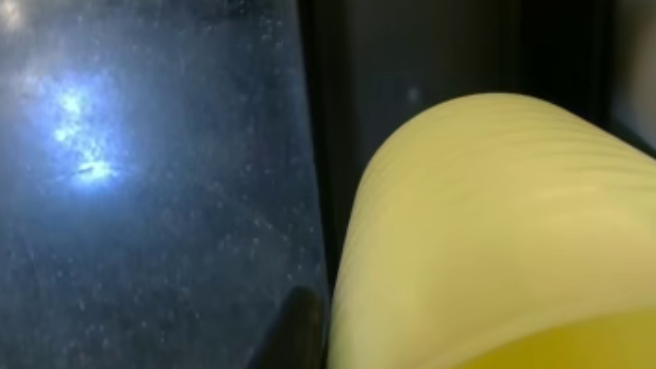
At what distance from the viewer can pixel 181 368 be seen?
0.235 m

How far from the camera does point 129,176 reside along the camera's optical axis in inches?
8.11

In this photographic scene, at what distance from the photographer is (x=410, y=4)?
0.645 ft

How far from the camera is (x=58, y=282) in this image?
21.6 centimetres

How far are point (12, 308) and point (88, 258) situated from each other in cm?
3.5

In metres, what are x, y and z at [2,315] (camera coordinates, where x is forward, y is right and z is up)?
(0.218, -0.119, -0.048)

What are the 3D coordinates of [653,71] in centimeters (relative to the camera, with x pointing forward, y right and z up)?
(16.4, 8.7, 3.0)

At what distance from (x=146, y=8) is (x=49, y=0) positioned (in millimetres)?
30

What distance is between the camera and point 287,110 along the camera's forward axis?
206 mm

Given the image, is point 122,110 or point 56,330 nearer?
point 122,110

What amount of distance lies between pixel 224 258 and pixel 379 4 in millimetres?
105

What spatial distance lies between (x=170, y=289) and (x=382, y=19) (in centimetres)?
12.3

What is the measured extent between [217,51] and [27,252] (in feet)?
0.324

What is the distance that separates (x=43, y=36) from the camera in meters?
0.185

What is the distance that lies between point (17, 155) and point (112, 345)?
80 mm

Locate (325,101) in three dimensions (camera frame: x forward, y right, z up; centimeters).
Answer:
(20.5, -0.1, 2.8)

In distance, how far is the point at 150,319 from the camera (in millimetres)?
226

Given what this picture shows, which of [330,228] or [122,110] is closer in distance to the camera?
[122,110]

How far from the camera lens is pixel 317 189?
0.217 metres

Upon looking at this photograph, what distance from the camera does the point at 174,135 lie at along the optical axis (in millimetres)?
203
